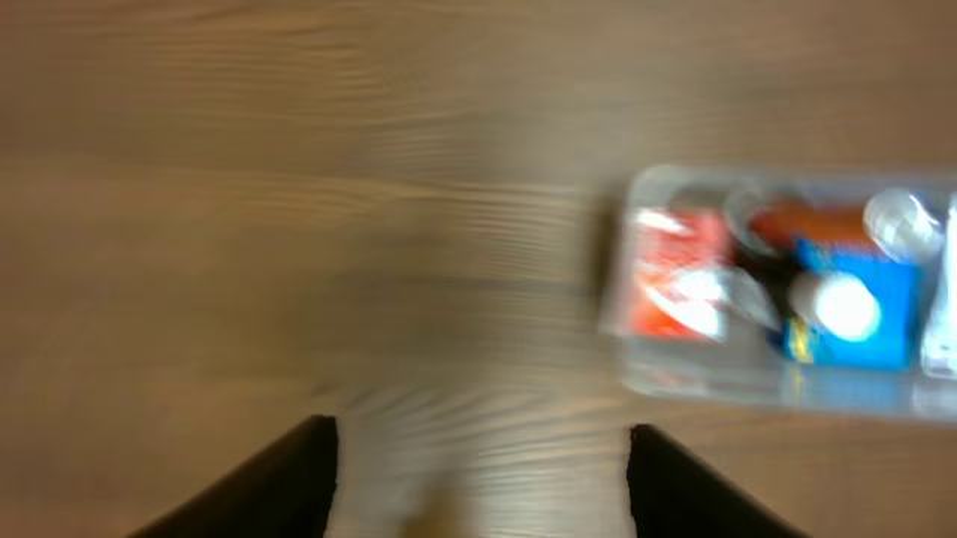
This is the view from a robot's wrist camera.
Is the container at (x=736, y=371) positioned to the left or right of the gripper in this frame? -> Right, that's it.
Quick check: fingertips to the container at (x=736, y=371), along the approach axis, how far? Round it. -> The container at (x=736, y=371): 0.23 meters.
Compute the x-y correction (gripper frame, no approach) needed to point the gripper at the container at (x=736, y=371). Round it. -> Go 0.20 meters right and 0.16 meters down.
